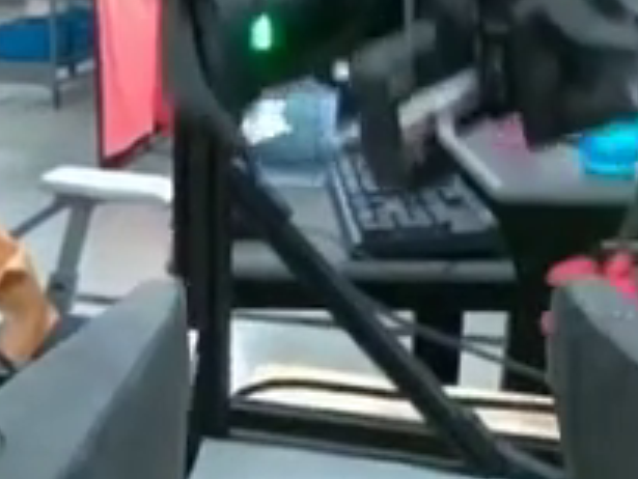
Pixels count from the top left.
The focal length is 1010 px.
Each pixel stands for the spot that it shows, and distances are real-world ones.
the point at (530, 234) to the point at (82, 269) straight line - 116cm
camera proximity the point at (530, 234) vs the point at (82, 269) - the point at (530, 234)
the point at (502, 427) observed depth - 83cm
